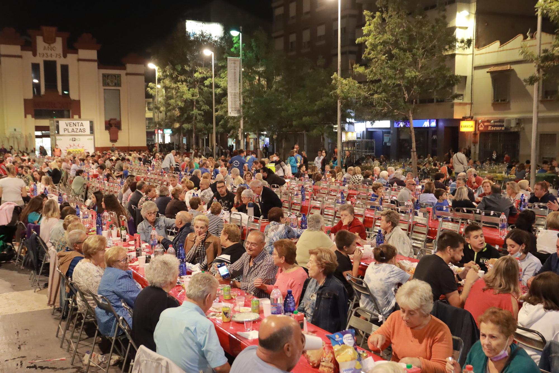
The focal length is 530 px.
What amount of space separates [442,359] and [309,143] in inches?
1388

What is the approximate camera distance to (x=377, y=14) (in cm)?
2116

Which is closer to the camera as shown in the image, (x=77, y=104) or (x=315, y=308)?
(x=315, y=308)

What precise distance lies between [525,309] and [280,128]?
2664cm

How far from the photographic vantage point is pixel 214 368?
3.88 m

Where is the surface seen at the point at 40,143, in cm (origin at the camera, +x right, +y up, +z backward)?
(-2162, 389, -4791)

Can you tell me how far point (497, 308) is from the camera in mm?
3623

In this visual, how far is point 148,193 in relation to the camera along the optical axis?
1120 centimetres

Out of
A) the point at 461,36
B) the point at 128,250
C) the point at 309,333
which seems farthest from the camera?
the point at 461,36

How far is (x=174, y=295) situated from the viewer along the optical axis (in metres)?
5.71

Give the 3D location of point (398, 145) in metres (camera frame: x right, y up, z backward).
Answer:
(7.75, 2.68, -34.56)

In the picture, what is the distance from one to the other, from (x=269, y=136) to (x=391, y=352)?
27222 mm

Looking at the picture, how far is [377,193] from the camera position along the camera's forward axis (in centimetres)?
1207

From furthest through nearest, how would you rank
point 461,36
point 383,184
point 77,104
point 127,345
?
point 77,104
point 461,36
point 383,184
point 127,345

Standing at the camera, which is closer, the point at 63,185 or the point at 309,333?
the point at 309,333

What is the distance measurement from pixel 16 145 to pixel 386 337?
48094mm

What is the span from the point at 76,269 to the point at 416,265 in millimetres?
3957

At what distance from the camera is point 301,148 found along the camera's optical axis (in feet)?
124

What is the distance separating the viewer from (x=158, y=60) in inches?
1700

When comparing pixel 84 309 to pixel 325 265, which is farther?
pixel 84 309

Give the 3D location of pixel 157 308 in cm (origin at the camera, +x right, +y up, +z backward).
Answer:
(-104, -104, -452)

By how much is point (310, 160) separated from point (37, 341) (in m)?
31.7

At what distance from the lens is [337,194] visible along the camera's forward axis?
45.0 feet
